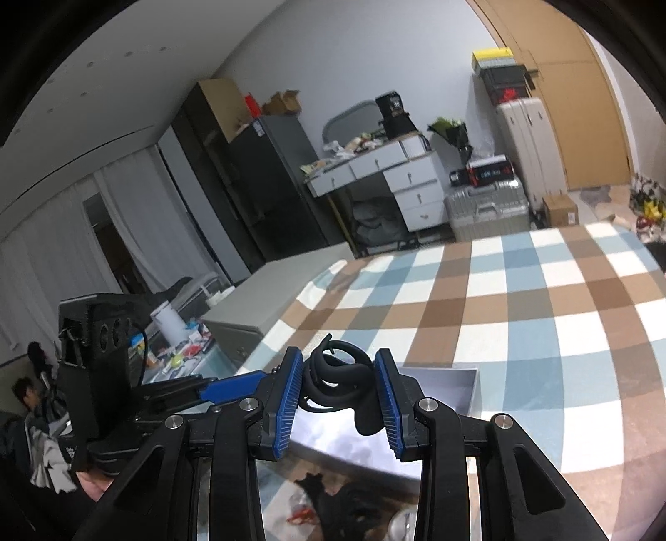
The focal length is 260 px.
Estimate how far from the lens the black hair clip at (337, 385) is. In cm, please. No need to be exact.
~11 cm
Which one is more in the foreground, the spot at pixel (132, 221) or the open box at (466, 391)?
the open box at (466, 391)
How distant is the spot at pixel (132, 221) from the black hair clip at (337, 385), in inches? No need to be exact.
~140 in
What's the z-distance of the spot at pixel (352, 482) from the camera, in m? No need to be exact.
~0.16 m
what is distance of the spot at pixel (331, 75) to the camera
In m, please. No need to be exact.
~1.62 m
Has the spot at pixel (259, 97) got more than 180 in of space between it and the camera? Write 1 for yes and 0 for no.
0
